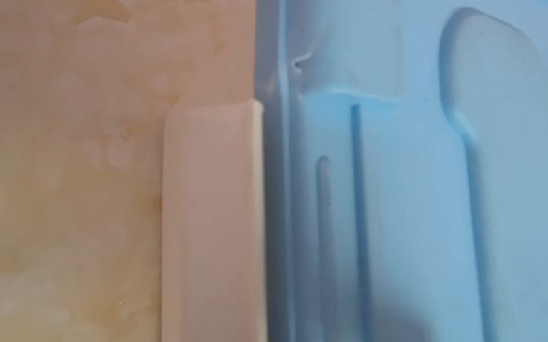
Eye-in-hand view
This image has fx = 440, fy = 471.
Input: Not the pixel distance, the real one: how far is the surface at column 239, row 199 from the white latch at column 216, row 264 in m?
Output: 0.011 m.
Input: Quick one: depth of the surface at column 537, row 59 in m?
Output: 0.137 m.
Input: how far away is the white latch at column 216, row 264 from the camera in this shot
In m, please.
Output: 0.081 m.
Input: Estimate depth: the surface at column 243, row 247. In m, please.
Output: 0.079 m.
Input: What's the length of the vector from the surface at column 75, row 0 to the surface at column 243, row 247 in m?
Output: 0.211 m.
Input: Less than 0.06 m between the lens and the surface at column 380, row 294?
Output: No.
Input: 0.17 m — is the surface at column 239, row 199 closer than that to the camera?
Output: Yes.
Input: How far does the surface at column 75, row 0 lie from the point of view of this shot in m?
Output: 0.238 m.
